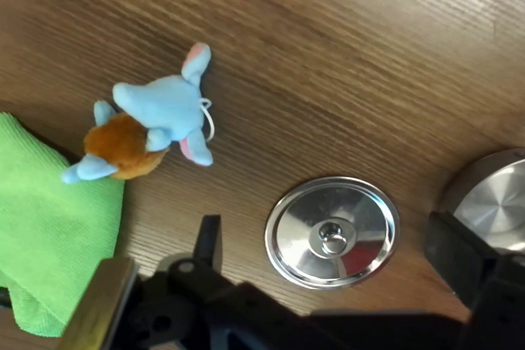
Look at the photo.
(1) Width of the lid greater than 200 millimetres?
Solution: No.
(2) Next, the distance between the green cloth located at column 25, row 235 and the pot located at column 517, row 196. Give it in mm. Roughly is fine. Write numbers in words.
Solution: Three hundred thirty-five millimetres.
